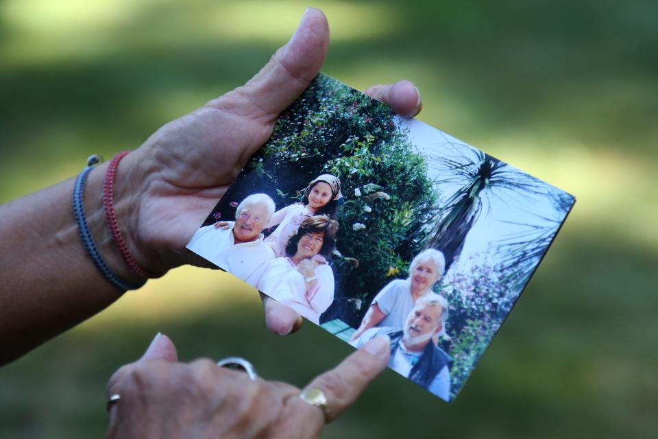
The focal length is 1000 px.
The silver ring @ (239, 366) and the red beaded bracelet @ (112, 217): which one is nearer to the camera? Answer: silver ring
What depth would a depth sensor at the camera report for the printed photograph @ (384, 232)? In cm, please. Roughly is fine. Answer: 48
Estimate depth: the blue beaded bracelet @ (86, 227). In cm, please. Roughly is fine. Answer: 54
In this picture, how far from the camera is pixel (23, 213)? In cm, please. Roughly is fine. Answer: 54
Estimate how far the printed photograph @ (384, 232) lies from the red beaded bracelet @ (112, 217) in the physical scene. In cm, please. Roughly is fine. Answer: 15
